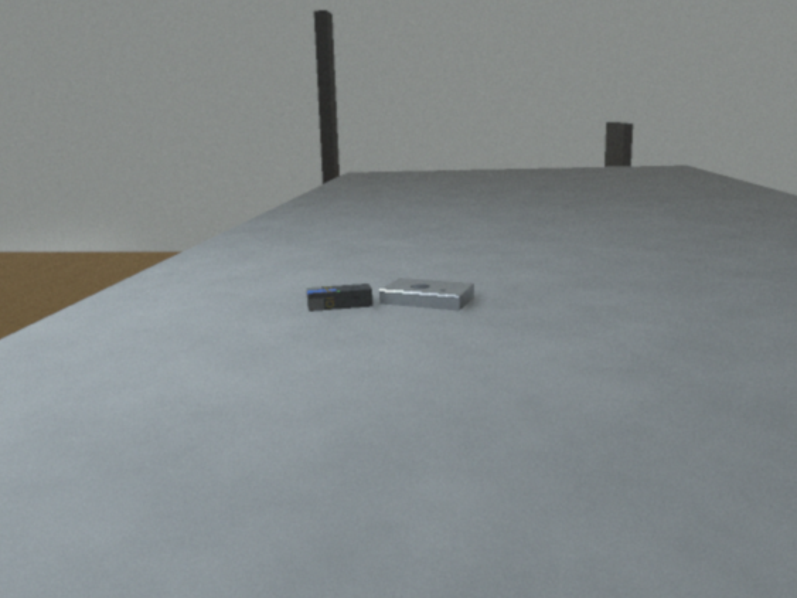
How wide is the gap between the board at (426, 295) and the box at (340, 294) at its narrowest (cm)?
About 0.7 centimeters
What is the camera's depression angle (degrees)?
About 16°
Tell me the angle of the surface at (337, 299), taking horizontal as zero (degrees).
About 89°
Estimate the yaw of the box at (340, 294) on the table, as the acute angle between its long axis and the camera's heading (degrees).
About 80°
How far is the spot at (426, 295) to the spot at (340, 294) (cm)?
About 6.9 centimeters
